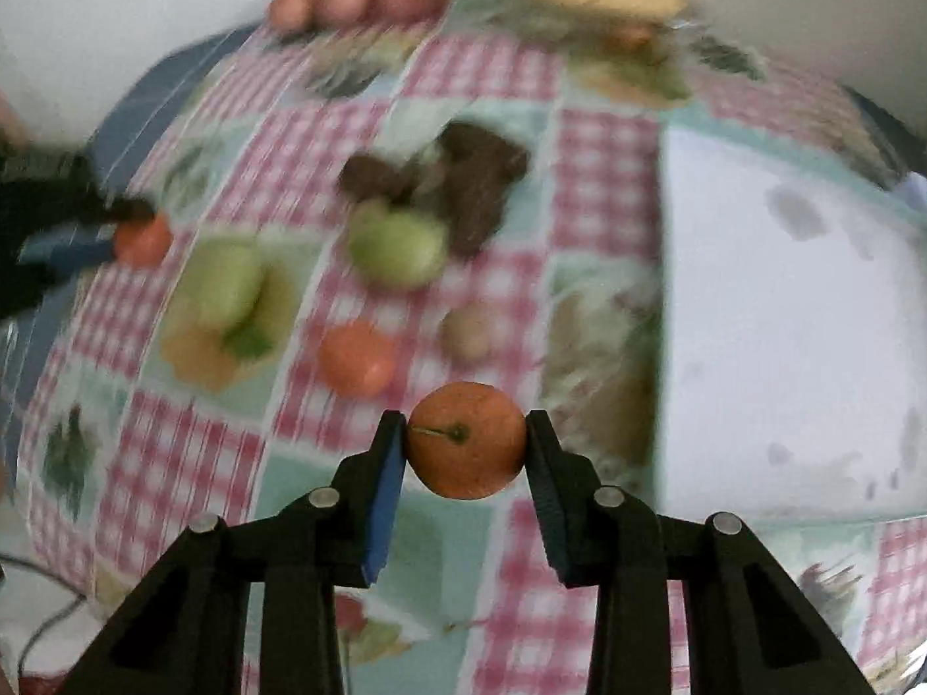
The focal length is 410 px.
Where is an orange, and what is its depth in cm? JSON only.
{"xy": [468, 435], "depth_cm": 10.4}
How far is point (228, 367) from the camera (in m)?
0.202
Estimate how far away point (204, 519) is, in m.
0.064
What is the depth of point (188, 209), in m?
0.264
